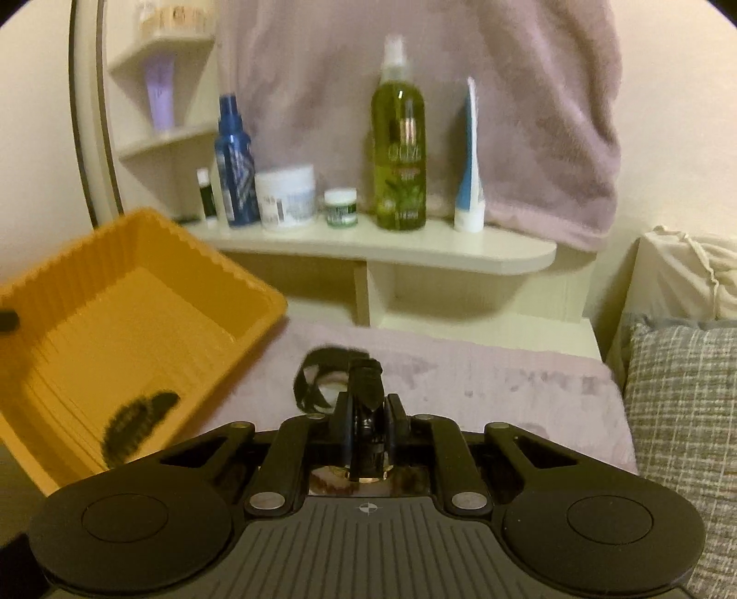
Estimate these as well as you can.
What distance separates the spot at pixel <566, 317> from the camera? Round it.
0.34 m
Which is nearer in depth, the spot at pixel <394, 443> or the spot at pixel <519, 142>?
The spot at pixel <394, 443>
Estimate, in the real 3D scene, the distance from the spot at pixel <202, 424> to the spot at pixel <265, 287>. Round it.
0.14 m
Is the separation between the spot at pixel <311, 43> and the camera under 0.1 m?
No
Need depth of the spot at pixel <202, 424> from the camera. Round it.
0.24 m
Please tell me the depth of the spot at pixel <349, 516> as seen from the camera. Round it.
0.05 m
